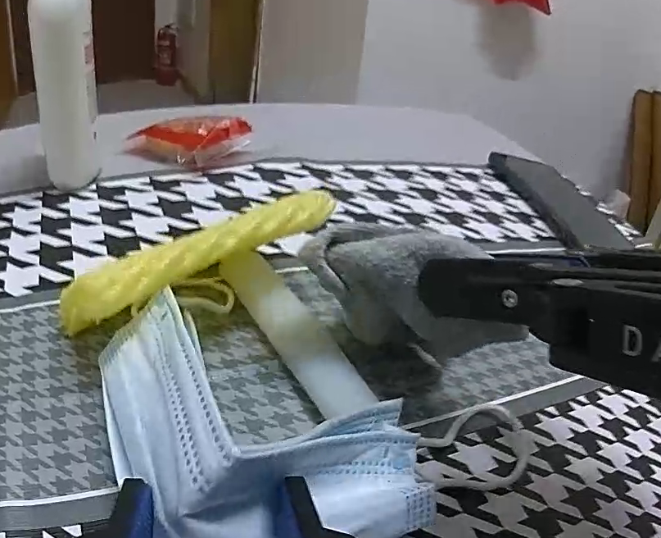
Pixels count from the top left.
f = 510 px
- what is distance of the masks located at column 250, row 472 to the camera
[A] 38 cm
[B] 11 cm
[C] 21 cm
- [B]
- distance camera the spot at pixel column 15, row 61
[A] 290 cm
[B] 500 cm
- [A]
- Distance between the masks located at column 250, row 472 and the spot at pixel column 509, row 110 please
[A] 338 cm
[B] 1325 cm
[C] 669 cm
[D] 171 cm
- [D]
- From the camera, how far is the spot at pixel column 514, row 178?
[A] 42 cm
[B] 28 cm
- [A]
- What's the depth to the spot at pixel column 509, row 110?
[A] 73 cm
[B] 158 cm
- [B]
- What is the distance between the camera and the spot at pixel column 233, row 369?
[A] 19 cm
[B] 33 cm
- [A]
- Could you check if the spot at pixel column 396, row 22 is closer to the camera than 200 cm?
[A] Yes
[B] No
- [A]
- Estimate the camera's range to the spot at pixel column 595, row 123.
[A] 353 cm
[B] 178 cm
[C] 1392 cm
[D] 701 cm
- [B]
